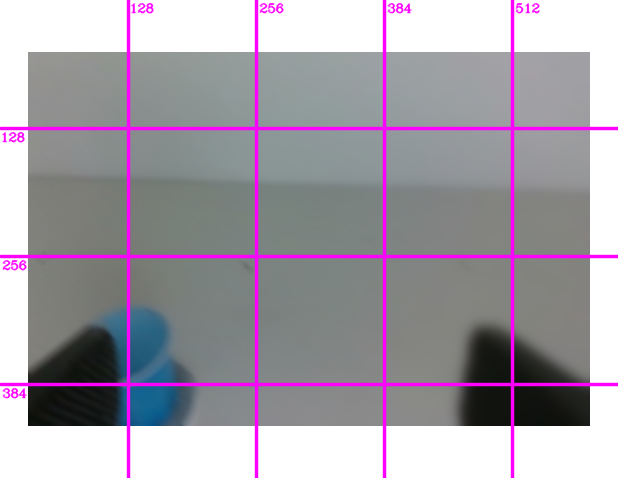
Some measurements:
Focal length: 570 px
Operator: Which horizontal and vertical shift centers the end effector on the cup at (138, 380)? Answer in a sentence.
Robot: Getting the TCP in line with the cup at (138, 380) takes 9.3 centimeters to the left and 17.7 centimeters down.
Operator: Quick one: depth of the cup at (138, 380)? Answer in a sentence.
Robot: The camera is separated from the cup at (138, 380) by 39.8 centimeters.
